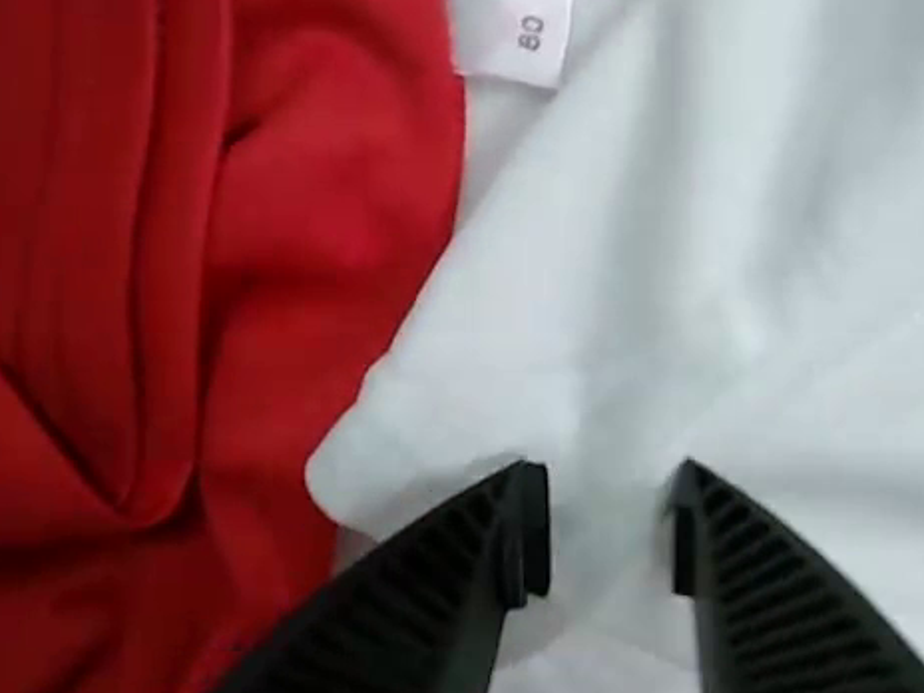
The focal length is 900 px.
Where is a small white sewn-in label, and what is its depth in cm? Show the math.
Position in the image: (508, 20)
Opposite edges: (450, 14), (568, 32)
Apparent size = sqrt((568 - 450)^2 + (32 - 14)^2) = 119 px
True size: about 1.6 cm
Depth = focal length * true size / apparent size = 900 * 1.6 / 119 = 12.1 cm
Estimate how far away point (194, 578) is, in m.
0.150
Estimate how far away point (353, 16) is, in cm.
12.2
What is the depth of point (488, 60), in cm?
12.6
